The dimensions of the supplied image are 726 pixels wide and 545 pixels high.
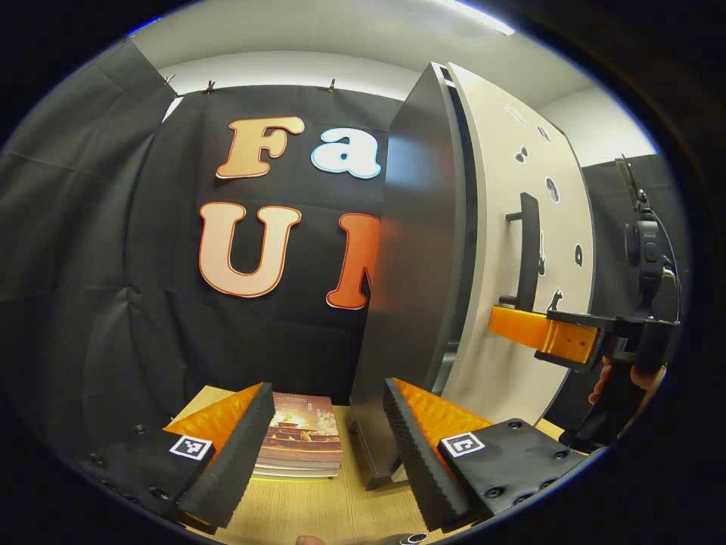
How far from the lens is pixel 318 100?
0.71 meters

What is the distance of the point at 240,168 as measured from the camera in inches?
24.95

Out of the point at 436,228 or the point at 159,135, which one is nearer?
the point at 436,228

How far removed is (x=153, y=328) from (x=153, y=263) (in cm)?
25.1

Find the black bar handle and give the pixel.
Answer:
(529, 250)

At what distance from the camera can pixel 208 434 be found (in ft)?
0.22

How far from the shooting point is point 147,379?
517mm

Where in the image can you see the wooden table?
(311, 515)

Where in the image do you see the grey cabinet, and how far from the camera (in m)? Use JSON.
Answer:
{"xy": [417, 265], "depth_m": 0.341}

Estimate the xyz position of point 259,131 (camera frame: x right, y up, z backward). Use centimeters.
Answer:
(-33.5, 56.4, -65.0)

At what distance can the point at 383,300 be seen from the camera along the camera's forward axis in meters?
0.48

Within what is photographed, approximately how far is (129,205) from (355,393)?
38.65 inches

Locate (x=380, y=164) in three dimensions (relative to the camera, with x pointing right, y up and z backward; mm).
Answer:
(72, 409, -741)

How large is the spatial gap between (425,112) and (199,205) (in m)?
0.69

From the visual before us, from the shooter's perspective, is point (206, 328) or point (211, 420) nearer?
point (211, 420)

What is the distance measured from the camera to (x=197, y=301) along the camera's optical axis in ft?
1.98

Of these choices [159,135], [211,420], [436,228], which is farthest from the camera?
[159,135]

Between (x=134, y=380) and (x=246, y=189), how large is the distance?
0.85m

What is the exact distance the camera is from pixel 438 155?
29.8 cm

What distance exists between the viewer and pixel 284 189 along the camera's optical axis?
65.7cm
